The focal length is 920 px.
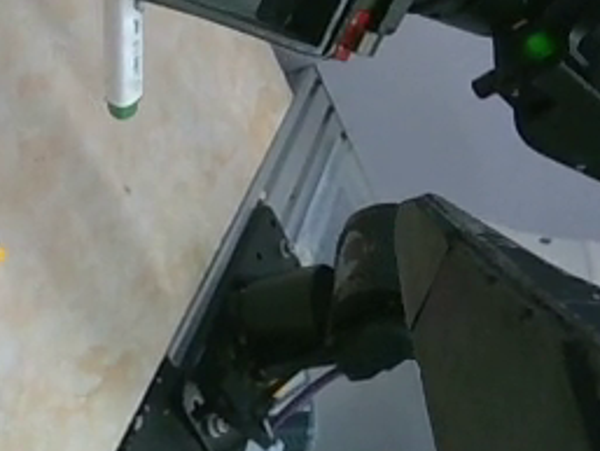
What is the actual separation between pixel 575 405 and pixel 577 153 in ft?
1.084

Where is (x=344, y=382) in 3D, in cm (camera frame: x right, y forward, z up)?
(3.1, 74.3, -11.9)

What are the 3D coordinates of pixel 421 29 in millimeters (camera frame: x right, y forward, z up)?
(105, 809, 172)

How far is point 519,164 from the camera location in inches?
33.93

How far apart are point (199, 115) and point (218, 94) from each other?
40 millimetres

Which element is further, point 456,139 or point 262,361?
point 456,139

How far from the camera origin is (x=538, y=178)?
2.839 feet

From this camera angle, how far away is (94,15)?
20.98 inches

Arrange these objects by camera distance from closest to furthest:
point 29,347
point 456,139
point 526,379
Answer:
point 526,379 < point 29,347 < point 456,139

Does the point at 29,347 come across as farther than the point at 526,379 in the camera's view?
Yes

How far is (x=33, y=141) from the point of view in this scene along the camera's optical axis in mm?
458

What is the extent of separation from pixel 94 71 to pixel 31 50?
0.057m

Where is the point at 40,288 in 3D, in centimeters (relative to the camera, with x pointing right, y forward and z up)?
(-12.8, 44.4, -3.2)

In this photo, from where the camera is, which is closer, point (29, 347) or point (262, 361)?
point (29, 347)

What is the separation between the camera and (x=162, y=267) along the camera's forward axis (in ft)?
1.801

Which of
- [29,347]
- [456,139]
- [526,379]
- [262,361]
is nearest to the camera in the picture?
[526,379]

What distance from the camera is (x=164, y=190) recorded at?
56.9cm

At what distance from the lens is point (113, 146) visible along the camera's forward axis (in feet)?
1.725

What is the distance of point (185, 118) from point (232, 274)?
0.108 meters

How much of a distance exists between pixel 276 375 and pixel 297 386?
7.0 cm

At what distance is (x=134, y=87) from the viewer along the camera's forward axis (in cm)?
29.2

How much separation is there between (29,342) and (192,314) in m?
0.152

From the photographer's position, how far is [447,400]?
0.133 m
